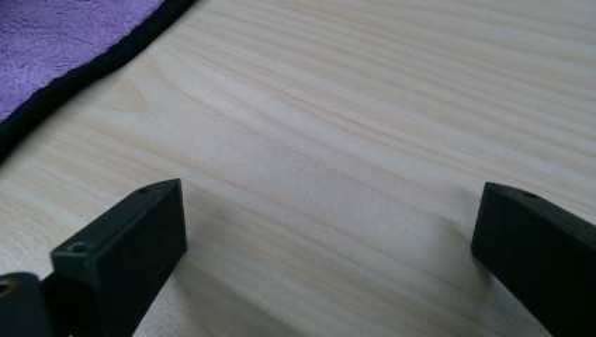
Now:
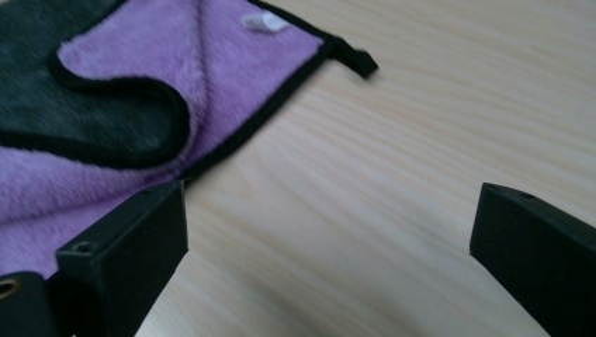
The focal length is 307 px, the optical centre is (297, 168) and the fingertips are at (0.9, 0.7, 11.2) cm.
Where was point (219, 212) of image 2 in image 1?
[107, 130]
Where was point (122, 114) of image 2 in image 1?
out of view
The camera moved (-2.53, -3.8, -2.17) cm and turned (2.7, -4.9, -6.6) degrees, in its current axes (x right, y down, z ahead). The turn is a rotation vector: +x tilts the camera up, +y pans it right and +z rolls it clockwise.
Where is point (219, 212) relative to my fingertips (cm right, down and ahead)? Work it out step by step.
In image 1: (107, 130)
Lens distortion: small
With the camera's turn undone = (107, 130) rotated by (-2.7, 4.9, 6.6) degrees = (147, 127)
Disparity in y = 127 - 212 = -85 px
Pixels from centre = 127 - 168 = -41 px
Depth = (focal length * move down - pixels from centre * move ahead) / disparity = (307 * (-3.8) - (-41) * (-2.17)) / (-85) = (-1166.6 - 88.97) / (-85) = -1255.57 / (-85) = 14.8 cm
Right of the camera = (x - centre x) * depth / focal length = (219 - 297) * 14.8 / 307 = -3.8 cm
Down from the camera = (y - centre y) * depth / focal length = (212 - 168) * 14.8 / 307 = 2.1 cm
Offset = (right, down, depth) - fingertips = (-3.8, 2.1, 14.8) - (0.9, 0.7, 11.2) = (-4.7, 1.4, 3.6) cm
Between the fingers? no
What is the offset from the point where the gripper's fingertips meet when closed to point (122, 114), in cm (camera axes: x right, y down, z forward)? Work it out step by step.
In image 1: out of view, so can't triangulate
Depth ≈ 15.8 cm
Right of the camera = (x - centre x) * depth / focal length = (122 - 297) * 15.8 / 307 = -9.0 cm
Down from the camera = (y - centre y) * depth / focal length = (114 - 168) * 15.8 / 307 = -2.8 cm
Offset = (right, down, depth) - fingertips = (-9.0, -2.8, 15.8) - (0.9, 0.7, 11.2) = (-9.9, -3.5, 4.6) cm
Between the fingers? no
